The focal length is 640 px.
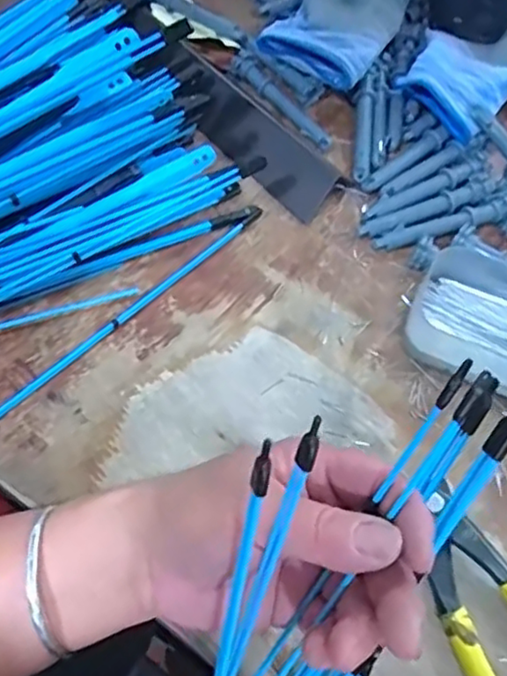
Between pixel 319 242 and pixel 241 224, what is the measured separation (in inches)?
2.02

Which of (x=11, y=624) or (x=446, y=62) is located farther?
(x=446, y=62)

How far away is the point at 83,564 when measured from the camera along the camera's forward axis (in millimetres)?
253

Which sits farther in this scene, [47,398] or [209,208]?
[209,208]

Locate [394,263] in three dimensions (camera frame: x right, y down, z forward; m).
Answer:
(0.088, -0.046, 0.405)

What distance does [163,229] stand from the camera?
386mm

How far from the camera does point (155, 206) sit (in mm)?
373

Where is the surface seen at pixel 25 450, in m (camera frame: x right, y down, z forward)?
(-0.118, 0.058, 0.325)

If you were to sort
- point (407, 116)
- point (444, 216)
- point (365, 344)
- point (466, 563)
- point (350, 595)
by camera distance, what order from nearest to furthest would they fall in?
point (350, 595)
point (466, 563)
point (365, 344)
point (444, 216)
point (407, 116)

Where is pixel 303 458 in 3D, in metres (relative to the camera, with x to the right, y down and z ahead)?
(0.016, 0.039, 0.211)

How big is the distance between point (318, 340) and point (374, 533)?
0.542ft

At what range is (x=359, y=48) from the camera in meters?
0.43

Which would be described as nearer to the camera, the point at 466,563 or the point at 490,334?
the point at 466,563

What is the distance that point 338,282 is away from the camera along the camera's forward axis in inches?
15.56

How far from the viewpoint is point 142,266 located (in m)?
0.39

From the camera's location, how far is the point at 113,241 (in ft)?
1.22

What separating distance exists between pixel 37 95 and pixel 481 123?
0.28 m

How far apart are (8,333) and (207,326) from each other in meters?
0.11

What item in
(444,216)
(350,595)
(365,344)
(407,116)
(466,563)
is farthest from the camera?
(407,116)

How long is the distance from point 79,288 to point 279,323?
0.12 metres

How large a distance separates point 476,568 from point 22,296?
0.28 m

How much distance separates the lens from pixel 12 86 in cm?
32.0

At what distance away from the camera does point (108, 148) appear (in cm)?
34.1
